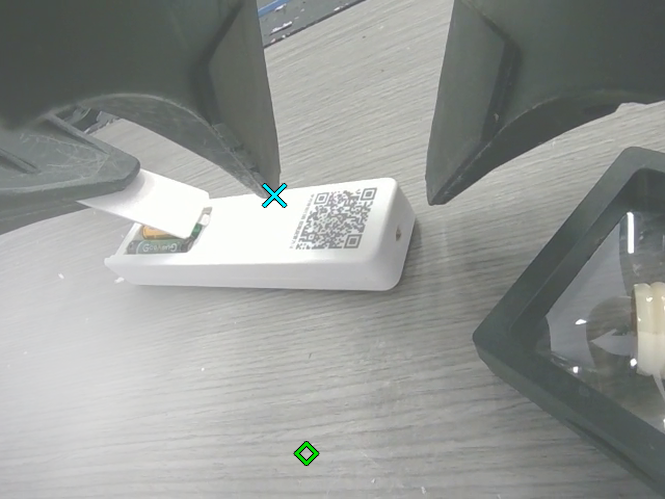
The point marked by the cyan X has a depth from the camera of 14.2 cm.
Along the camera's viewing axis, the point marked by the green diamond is 13.4 cm out.
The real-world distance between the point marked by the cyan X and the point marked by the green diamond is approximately 7.9 cm.
